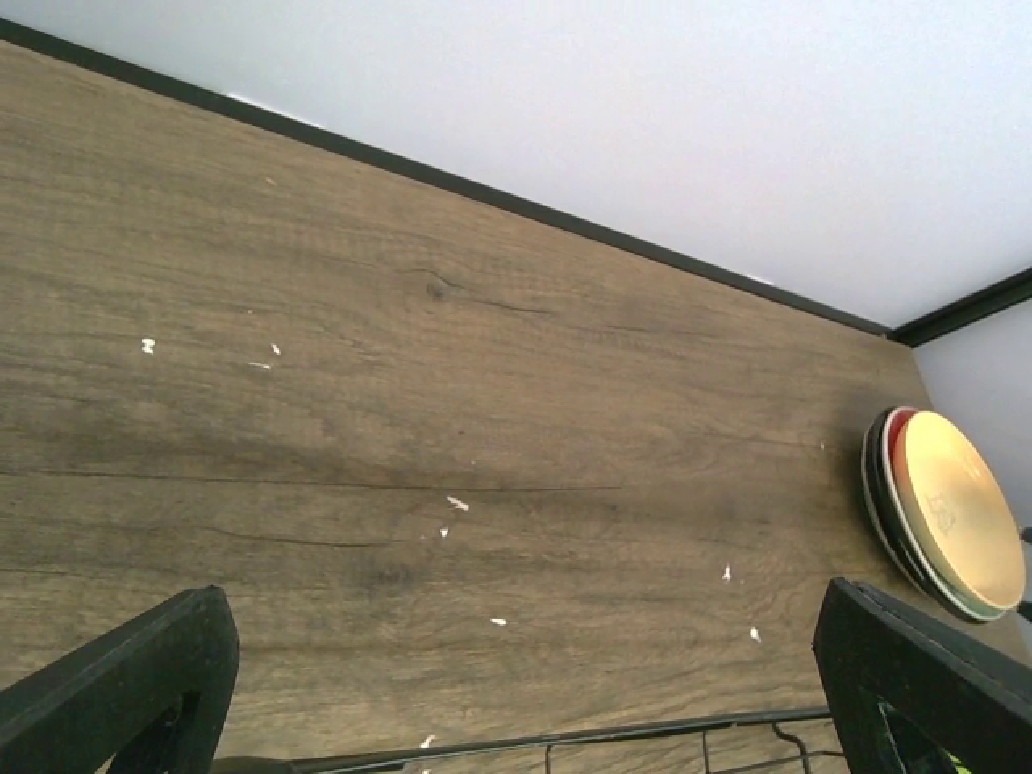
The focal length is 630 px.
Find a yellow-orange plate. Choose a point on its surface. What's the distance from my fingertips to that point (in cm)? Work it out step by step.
Where the fingertips would meet: at (526, 622), depth: about 9.5 cm
Yellow-orange plate: at (955, 507), depth: about 65.9 cm
Ahead = object depth - fingertip depth = 65.9 - 9.5 = 56.4 cm
Right of the fingertips: about 45.6 cm
Down from the fingertips: about 8.6 cm
Distance = sqrt(ahead^2 + right^2 + down^2) = sqrt(56.4^2 + 45.6^2 + 8.6^2) = 73.0 cm
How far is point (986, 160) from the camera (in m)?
0.592
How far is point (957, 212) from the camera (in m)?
0.663
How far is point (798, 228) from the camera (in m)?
0.650
